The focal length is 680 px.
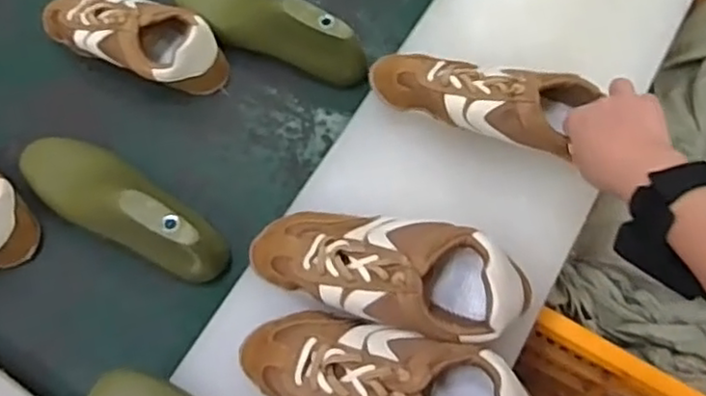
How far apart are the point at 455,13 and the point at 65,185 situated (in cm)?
43.7

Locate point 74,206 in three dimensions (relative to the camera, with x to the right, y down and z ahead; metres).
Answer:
(-0.276, 0.007, 0.671)

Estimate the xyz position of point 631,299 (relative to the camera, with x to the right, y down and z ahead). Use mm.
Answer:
(316, 113, 782)

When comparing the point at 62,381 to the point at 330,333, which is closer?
the point at 330,333

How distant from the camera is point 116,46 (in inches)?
28.18

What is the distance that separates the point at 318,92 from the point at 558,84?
0.260 metres

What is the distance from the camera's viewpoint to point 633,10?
2.202 feet

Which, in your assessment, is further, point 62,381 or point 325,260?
point 62,381

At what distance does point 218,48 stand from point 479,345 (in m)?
0.428

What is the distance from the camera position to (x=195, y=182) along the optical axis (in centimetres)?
71.4

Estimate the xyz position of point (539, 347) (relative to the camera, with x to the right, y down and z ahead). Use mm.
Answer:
(223, 177, 829)

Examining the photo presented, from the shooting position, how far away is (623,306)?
2.504 ft

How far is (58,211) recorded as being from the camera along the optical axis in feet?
2.244

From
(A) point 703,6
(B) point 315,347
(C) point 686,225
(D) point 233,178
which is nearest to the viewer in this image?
(C) point 686,225

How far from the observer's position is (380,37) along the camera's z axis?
777mm

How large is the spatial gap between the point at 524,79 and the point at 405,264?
20.1 cm

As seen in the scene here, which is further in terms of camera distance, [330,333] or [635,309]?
[635,309]

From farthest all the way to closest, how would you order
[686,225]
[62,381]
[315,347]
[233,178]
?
[233,178]
[62,381]
[315,347]
[686,225]

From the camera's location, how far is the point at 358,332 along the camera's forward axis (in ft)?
1.853

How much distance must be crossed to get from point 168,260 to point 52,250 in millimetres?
133

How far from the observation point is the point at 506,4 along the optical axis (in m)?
0.693

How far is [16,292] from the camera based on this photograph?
674mm

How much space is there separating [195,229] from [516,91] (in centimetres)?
31.4
